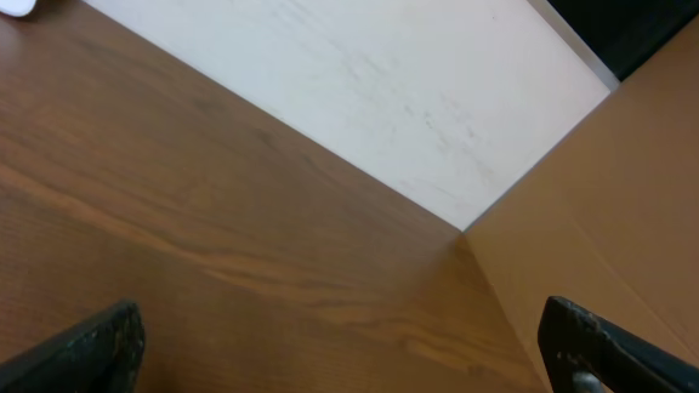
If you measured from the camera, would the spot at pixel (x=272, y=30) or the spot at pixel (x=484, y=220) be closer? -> It's the spot at pixel (x=272, y=30).
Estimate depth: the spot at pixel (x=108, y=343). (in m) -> I'd estimate 0.080 metres.
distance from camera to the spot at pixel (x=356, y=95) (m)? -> It's about 0.602 metres away.
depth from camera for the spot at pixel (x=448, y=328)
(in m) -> It's 0.478 metres away.
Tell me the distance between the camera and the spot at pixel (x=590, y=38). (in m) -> 0.614 metres.
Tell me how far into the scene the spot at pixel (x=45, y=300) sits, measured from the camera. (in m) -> Around 0.214 metres.
